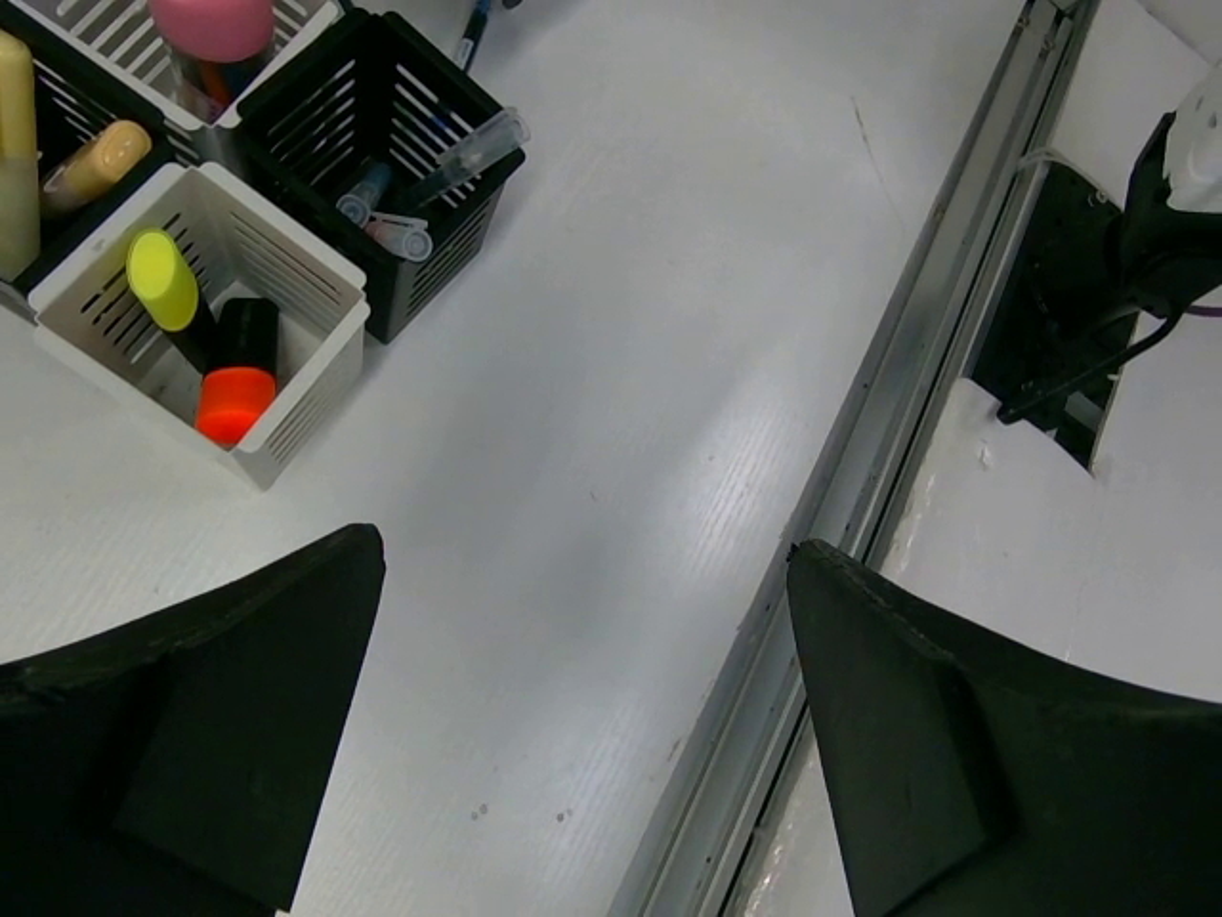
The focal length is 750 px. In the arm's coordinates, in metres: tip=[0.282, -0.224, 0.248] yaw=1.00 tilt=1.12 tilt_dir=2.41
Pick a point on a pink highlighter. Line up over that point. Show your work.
Pink highlighter: at (218, 39)
Going straight down, the gripper lands at: (452, 592)
Gap right in the picture ~ -0.107 m
Gap up in the picture ~ 0.192 m
Picture right, in the arm's axes = (cos(yaw), sin(yaw)) = (cos(1.00), sin(1.00)) = (0.540, 0.841)
Picture up, in the arm's axes = (-sin(yaw), cos(yaw)) = (-0.841, 0.540)
Move = gap right * picture right + gap up * picture up = -0.107 * (0.540, 0.841) + 0.192 * (-0.841, 0.540) = (-0.219, 0.014) m
New position = tip + move = (0.282, -0.224) + (-0.219, 0.014) = (0.063, -0.210) m
Distance to move = sqrt((-0.219)**2 + 0.014**2) = 0.219 m
Lined up already (within 0.02 m)? 0.219 >= 0.02, so no
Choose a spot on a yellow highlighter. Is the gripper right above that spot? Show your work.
Yellow highlighter: at (111, 153)
Going straight down, the gripper lands at: (452, 592)
Gap right in the picture ~ -0.135 m
Gap up in the picture ~ 0.142 m
Picture right, in the arm's axes = (cos(yaw), sin(yaw)) = (cos(1.00), sin(1.00)) = (0.540, 0.841)
Picture up, in the arm's axes = (-sin(yaw), cos(yaw)) = (-0.841, 0.540)
Move = gap right * picture right + gap up * picture up = -0.135 * (0.540, 0.841) + 0.142 * (-0.841, 0.540) = (-0.192, -0.037) m
New position = tip + move = (0.282, -0.224) + (-0.192, -0.037) = (0.090, -0.261) m
Distance to move = sqrt((-0.192)**2 + (-0.037)**2) = 0.196 m
Lined up (within 0.02 m)? 0.196 >= 0.02, so no
